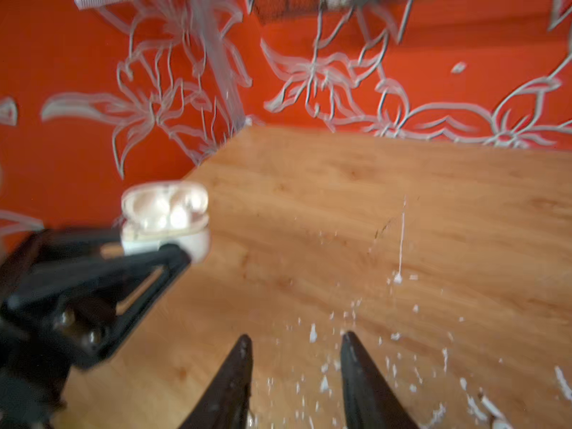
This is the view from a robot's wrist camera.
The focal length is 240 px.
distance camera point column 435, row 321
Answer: The depth of point column 435, row 321 is 29.2cm.
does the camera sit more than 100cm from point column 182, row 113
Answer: no
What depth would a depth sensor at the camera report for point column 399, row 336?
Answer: Looking through the camera, point column 399, row 336 is about 29.1cm away.
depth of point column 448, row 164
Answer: Point column 448, row 164 sits 47.3cm from the camera.
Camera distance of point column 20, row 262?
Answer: The camera is separated from point column 20, row 262 by 14.9cm.
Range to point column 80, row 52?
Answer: Measured from the camera, point column 80, row 52 is 48.0cm away.
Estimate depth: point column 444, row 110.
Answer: From the look of it, point column 444, row 110 is 51.9cm from the camera.
